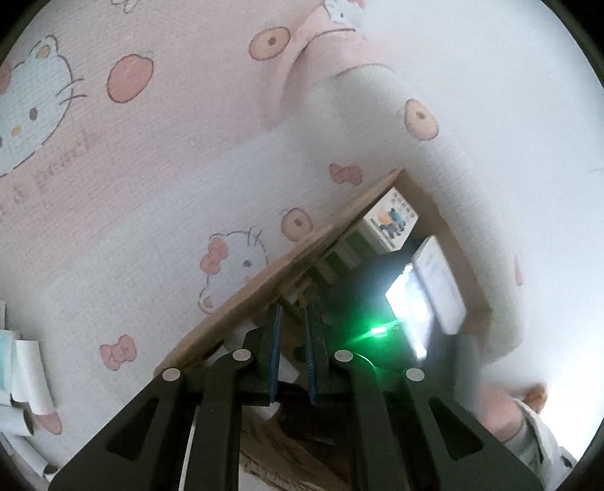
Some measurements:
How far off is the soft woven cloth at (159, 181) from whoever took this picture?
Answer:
~30.5cm
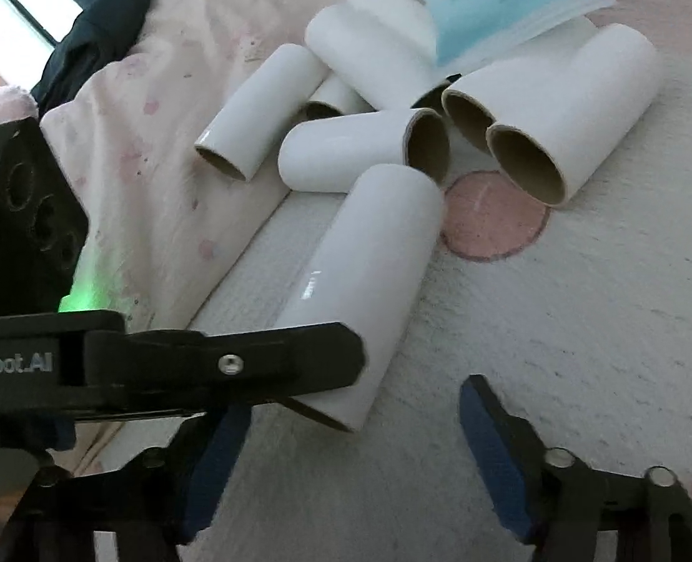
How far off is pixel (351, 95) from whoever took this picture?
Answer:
~21.9cm
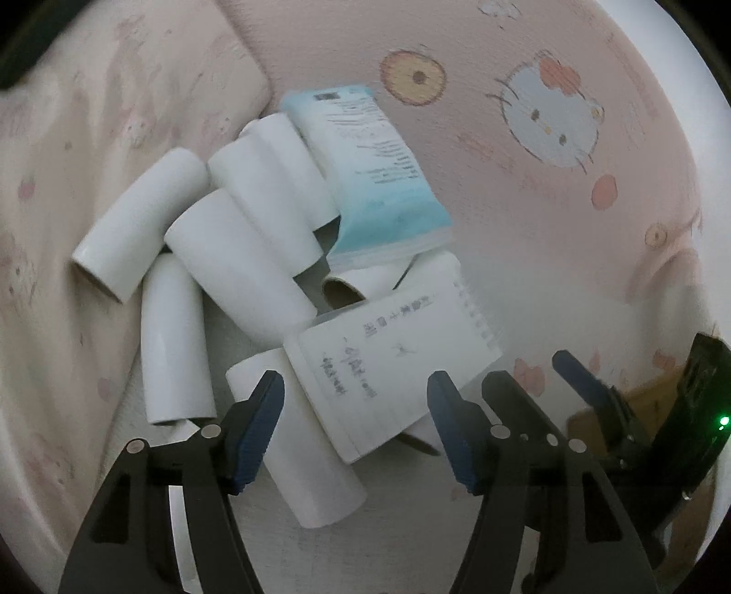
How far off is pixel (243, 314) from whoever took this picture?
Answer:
~16.0cm
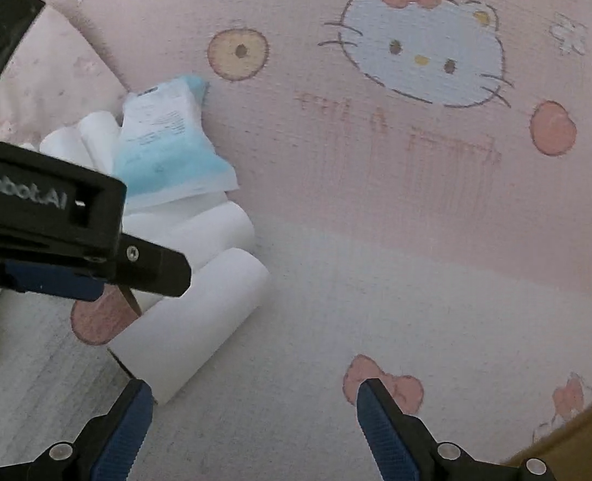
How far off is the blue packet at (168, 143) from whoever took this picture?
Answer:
~25.9cm
